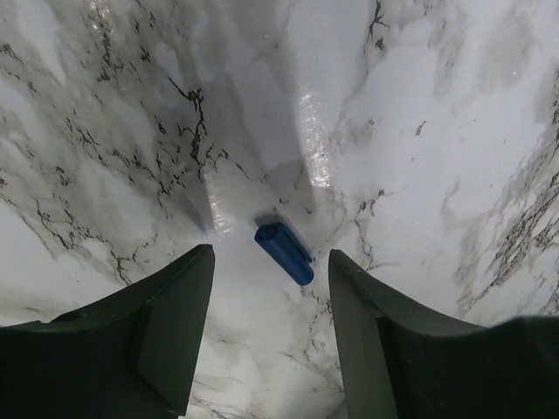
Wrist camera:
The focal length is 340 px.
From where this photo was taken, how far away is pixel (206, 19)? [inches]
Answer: Pixel (206, 19) lies at roughly 4.1 in from the camera.
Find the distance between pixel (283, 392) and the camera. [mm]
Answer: Pixel (283, 392) lies at roughly 276 mm from the camera.
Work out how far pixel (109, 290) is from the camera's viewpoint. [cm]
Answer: Pixel (109, 290) sits 16.9 cm from the camera.
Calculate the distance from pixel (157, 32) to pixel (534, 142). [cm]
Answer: Measured point to point, pixel (157, 32) and pixel (534, 142) are 16.5 cm apart.
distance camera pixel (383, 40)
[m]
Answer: Pixel (383, 40) sits 0.116 m from the camera.
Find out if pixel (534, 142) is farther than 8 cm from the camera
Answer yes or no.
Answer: Yes.
